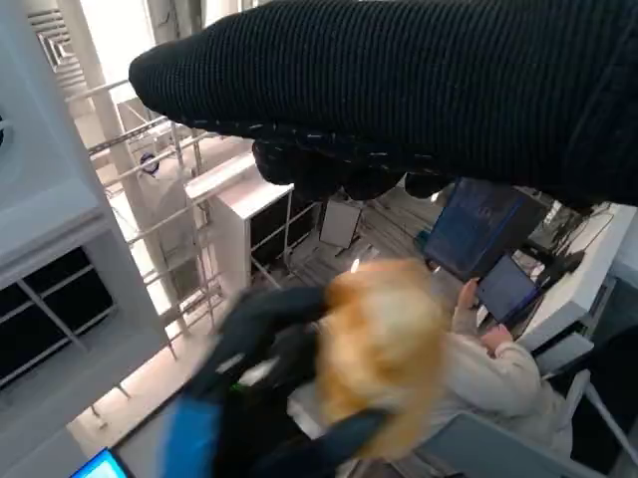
Could you figure out which of the spot at (x=183, y=452) and the spot at (x=534, y=141) is farther away?
A. the spot at (x=534, y=141)
B. the spot at (x=183, y=452)
-> B. the spot at (x=183, y=452)
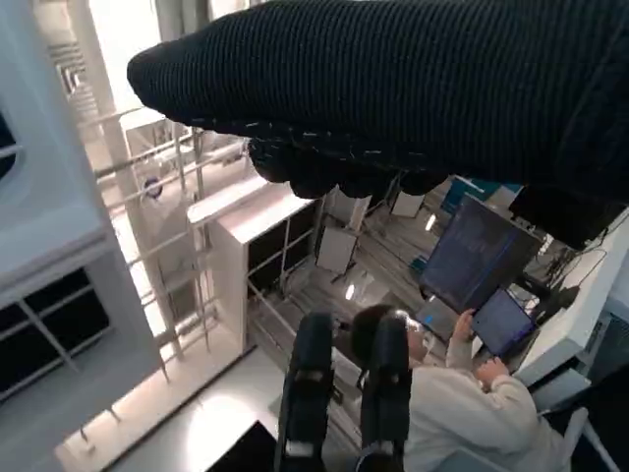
Could you figure out which of the spot at (x=371, y=101) and the spot at (x=476, y=419) is farther away?
A. the spot at (x=371, y=101)
B. the spot at (x=476, y=419)
-> B. the spot at (x=476, y=419)
